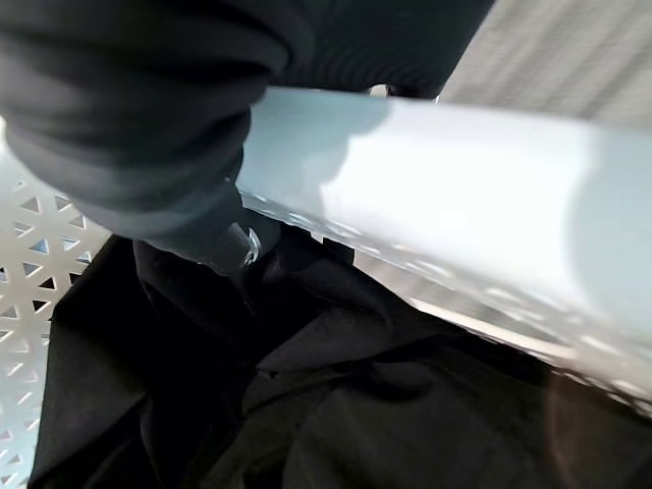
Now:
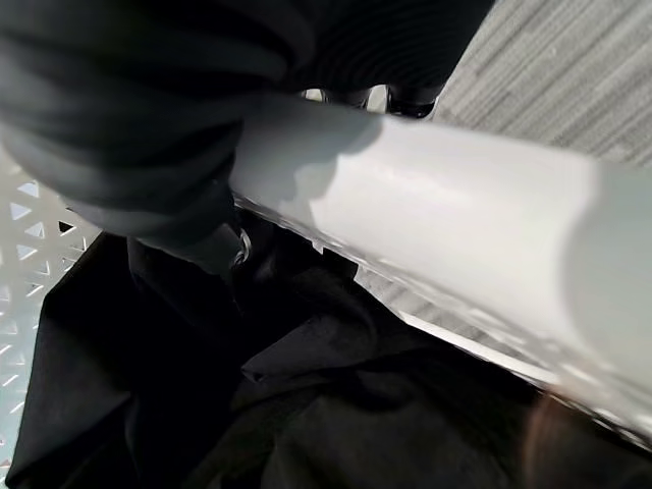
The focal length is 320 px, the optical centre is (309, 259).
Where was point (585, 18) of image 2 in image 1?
hidden
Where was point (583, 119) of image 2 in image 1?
hidden
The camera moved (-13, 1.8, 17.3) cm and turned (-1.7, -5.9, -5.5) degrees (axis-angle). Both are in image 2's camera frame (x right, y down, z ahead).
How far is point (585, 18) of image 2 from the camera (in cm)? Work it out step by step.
In image 1: hidden, so can't triangulate
Depth by eye ≈ 65.1 cm
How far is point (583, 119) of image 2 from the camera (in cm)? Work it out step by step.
In image 1: hidden, so can't triangulate
Depth by eye ≈ 61.6 cm
